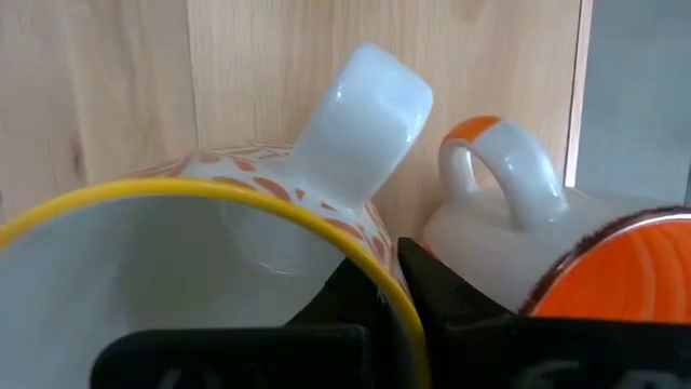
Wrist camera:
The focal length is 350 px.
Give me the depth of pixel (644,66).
1035 mm.

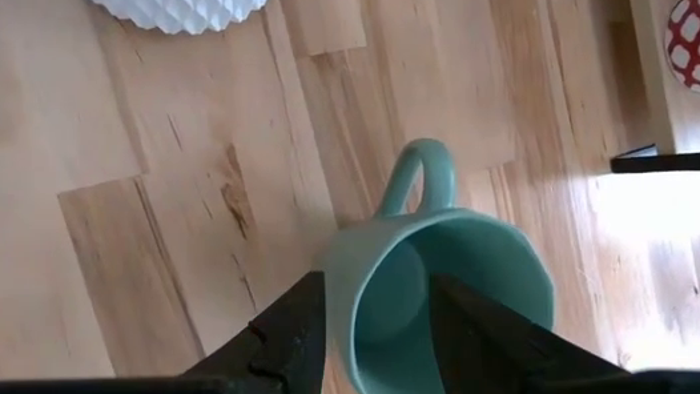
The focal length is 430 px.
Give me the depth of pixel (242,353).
63 mm.

